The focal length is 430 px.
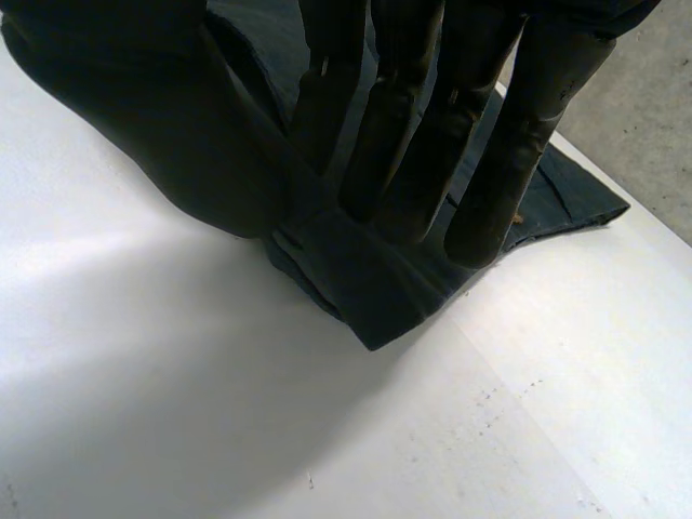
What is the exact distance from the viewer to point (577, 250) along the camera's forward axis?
1.064ft

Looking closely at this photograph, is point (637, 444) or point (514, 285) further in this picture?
point (514, 285)

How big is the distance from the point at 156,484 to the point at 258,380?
3.8cm

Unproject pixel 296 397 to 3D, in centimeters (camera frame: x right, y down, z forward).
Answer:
(-1.4, 4.3, 12.9)

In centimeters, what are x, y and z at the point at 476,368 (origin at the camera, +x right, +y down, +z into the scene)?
(5.5, 4.6, 17.5)

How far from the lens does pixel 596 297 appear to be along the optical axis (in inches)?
11.04

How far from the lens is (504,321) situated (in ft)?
0.681

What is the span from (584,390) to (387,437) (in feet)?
0.395

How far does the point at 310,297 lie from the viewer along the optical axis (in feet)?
0.500

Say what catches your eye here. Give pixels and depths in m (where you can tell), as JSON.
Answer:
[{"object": "tabletop", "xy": [217, 411], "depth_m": 0.116}, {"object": "shorts", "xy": [368, 285]}]

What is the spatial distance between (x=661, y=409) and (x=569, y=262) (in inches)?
4.23

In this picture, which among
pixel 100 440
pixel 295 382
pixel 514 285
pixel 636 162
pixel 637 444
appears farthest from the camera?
pixel 636 162

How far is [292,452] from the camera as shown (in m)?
0.117

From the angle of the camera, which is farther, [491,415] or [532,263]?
[532,263]

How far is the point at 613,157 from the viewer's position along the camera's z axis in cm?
59.8

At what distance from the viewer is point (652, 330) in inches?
11.41

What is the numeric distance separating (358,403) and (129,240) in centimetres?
9.2

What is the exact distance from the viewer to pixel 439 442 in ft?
0.463
